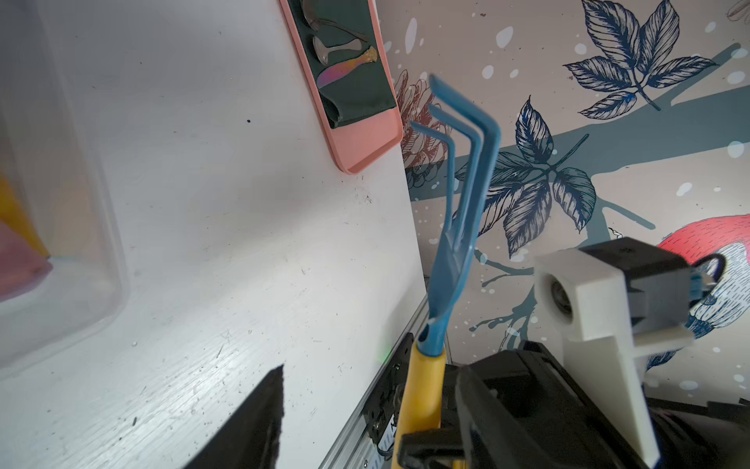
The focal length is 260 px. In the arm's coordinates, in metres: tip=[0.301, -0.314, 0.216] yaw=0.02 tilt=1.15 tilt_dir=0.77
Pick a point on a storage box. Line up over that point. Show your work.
Storage box: at (93, 285)
Spot straight below the gripper: (144, 331)
Offset right in the picture ≈ -0.032 m
Offset up in the picture ≈ 0.032 m
Picture right, in the arm's axes = (cos(yaw), sin(yaw)) = (cos(0.02), sin(0.02)) = (1.000, 0.020)
Picture up, in the arm's axes = (-sin(yaw), cos(yaw)) = (-0.020, 1.000)
Move = offset right × picture right + offset up × picture up = -0.032 × (1.000, 0.020) + 0.032 × (-0.020, 1.000) = (-0.033, 0.031) m
Goal = tip + move = (0.301, -0.314) + (-0.033, 0.031) = (0.268, -0.283) m
Length of the move = √((-0.033)² + 0.031²) = 0.045 m
Lined up before the move (within 0.02 m)? 0.045 ≥ 0.02, so no
